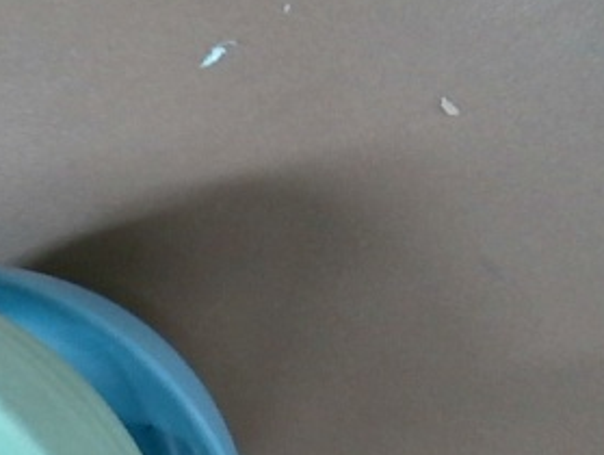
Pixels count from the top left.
Q: How far into the scene is the blue bowl at (187,434), counting from the camera? [mm] A rough figure will do.
A: 181 millimetres
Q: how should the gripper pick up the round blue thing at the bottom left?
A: Pinch it gently by the rim and keep it level so whatever is inside doesn't tip out.
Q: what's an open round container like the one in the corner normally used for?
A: holding things, such as food
Q: Could you tell me how far apart the blue bowl at (187,434) and point (195,131) really are? [mm] A rough figure will do.
A: 76 millimetres
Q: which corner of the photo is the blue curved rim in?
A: bottom left
